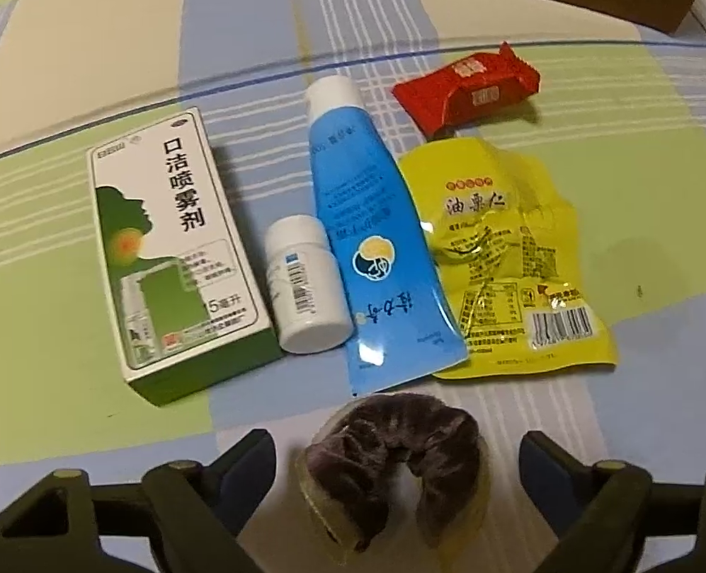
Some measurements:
the spot at column 8, row 141 z-depth (metres) = 0.25
closer to viewer the spot at column 174, row 303 vs the spot at column 525, row 19 = spot at column 174, row 303
larger camera distance the spot at column 440, row 313 or the spot at column 43, row 493 = spot at column 440, row 313
estimated 3D distance, the spot at column 43, row 493 to the spot at column 8, row 141 (metres) = 0.26
lens-to-spot at column 650, row 366 distance (metres) = 0.20
depth of the spot at column 382, row 294 (metres) = 0.20
d(the spot at column 174, row 303, the spot at column 525, row 19) (metres) = 0.27
